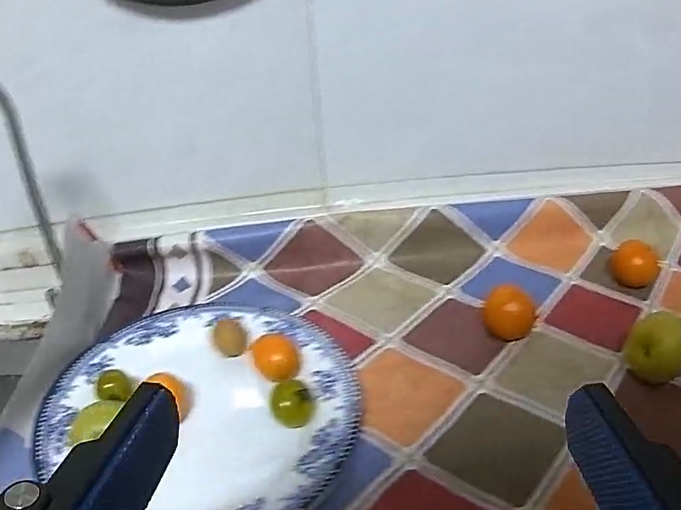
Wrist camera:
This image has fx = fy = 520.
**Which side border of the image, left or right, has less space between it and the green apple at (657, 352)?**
right

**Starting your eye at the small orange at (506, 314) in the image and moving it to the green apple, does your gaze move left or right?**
right

